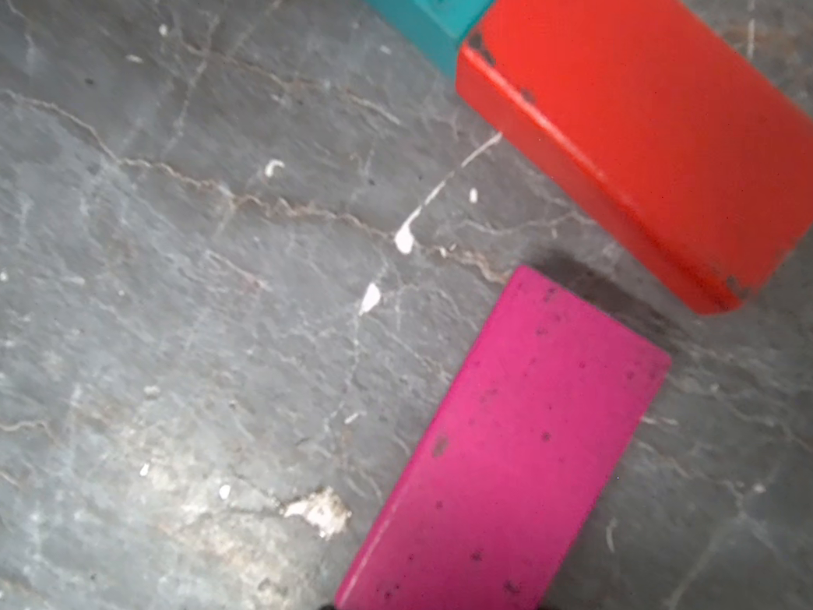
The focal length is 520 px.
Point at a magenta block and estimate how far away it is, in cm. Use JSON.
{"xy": [557, 383], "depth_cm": 8.2}
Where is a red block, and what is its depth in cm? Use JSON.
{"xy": [593, 68], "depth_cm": 8.2}
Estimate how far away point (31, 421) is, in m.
0.101
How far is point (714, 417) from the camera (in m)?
0.096
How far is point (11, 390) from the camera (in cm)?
10.1
